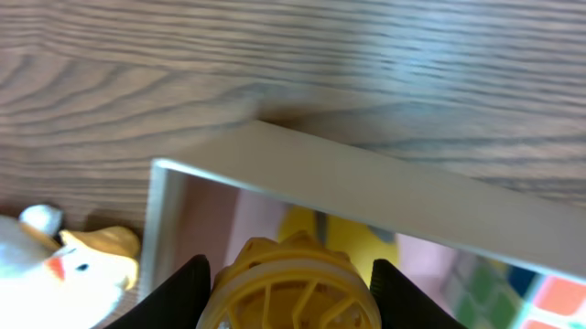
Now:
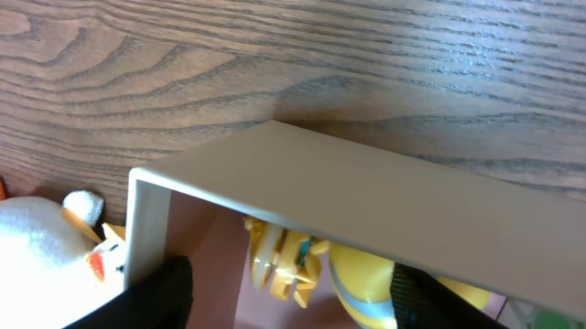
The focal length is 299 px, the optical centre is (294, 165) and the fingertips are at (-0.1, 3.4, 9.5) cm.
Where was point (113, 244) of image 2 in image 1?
[72, 248]
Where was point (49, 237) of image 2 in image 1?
[10, 248]
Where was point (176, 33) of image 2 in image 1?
[115, 55]
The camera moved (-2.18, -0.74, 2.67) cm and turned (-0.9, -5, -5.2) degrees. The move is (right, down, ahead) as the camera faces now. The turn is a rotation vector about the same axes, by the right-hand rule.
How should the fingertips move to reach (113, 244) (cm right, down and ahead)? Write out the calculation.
In image 1: (72, 248)
Lens distortion: small
Corrected for the turn = (72, 248) rotated by (0.9, 5, 5.2) degrees = (105, 220)
Parallax in y = 220 - 244 = -24 px
Pixels from centre = 220 - 165 = 55 px
Depth = (focal length × move down - pixels from centre × move ahead) / parallax = (299 × (-0.74) - 55 × 2.67) / (-24) = (-221.26 - 146.85) / (-24) = -368.11 / (-24) = 15.3 cm
Right of the camera = (x - centre x) × depth / focal length = (113 - 294) × 15.3 / 299 = -9.3 cm
Down from the camera = (y - centre y) × depth / focal length = (244 - 165) × 15.3 / 299 = 4.0 cm
Offset = (right, down, depth) - fingertips = (-9.3, 4.0, 15.3) - (-0.1, 3.4, 9.5) = (-9.2, 0.6, 5.8) cm
Between the fingers? no
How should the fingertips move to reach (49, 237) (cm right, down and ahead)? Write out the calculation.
In image 1: (10, 248)
Lens distortion: small
Corrected for the turn = (10, 248) rotated by (0.9, 5, 5.2) degrees = (51, 214)
Parallax in y = 214 - 237 = -23 px
Pixels from centre = 214 - 165 = 49 px
Depth = (focal length × move down - pixels from centre × move ahead) / parallax = (299 × (-0.74) - 49 × 2.67) / (-23) = (-221.26 - 130.83) / (-23) = -352.09 / (-23) = 15.3 cm
Right of the camera ≈ -12.7 cm
Down from the camera ≈ 3.7 cm
Offset = (right, down, depth) - fingertips = (-12.7, 3.7, 15.3) - (-0.1, 3.4, 9.5) = (-12.6, 0.3, 5.8) cm
Between the fingers? no
